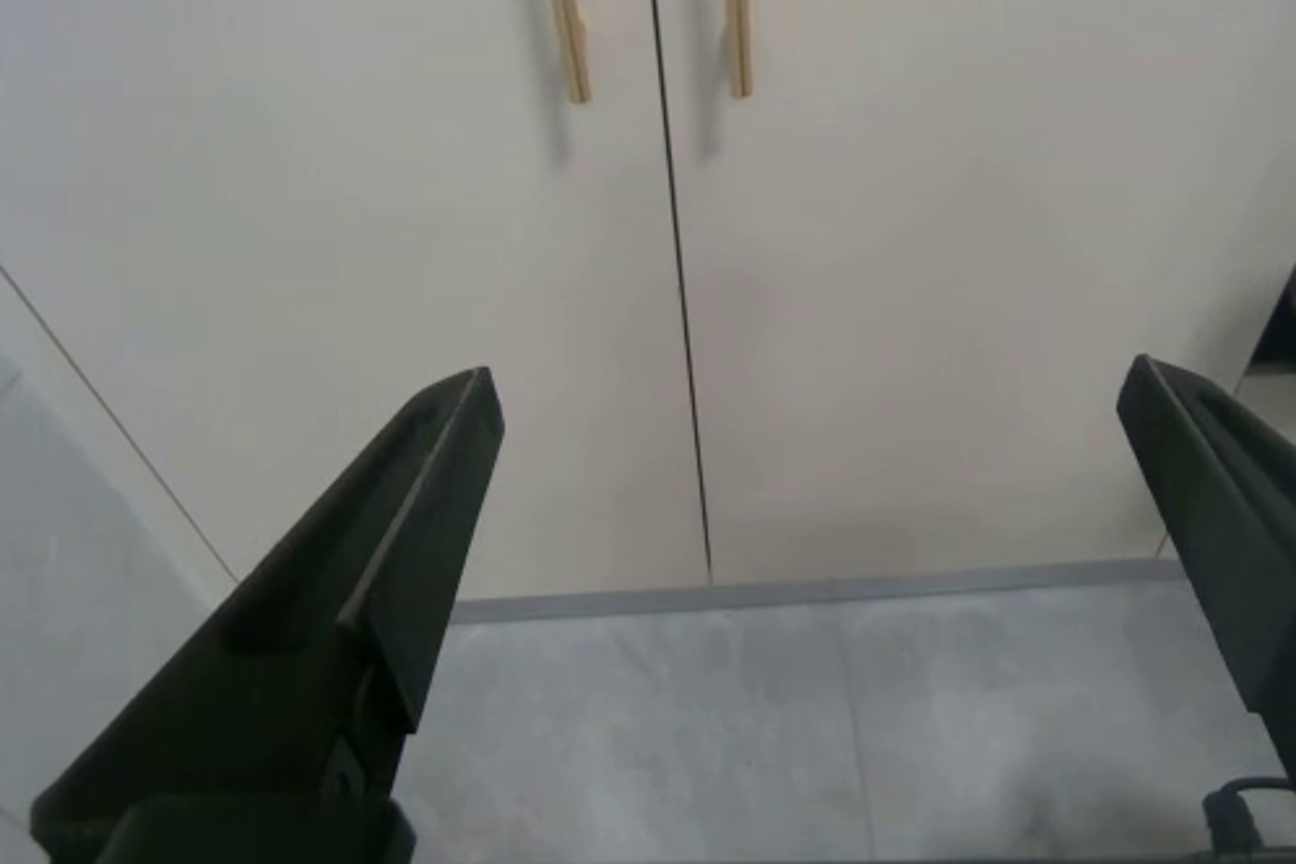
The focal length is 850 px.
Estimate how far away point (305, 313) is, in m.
0.507
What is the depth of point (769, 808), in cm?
70.0
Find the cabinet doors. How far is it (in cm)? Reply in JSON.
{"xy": [443, 261], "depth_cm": 49.1}
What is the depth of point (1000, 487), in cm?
67.2
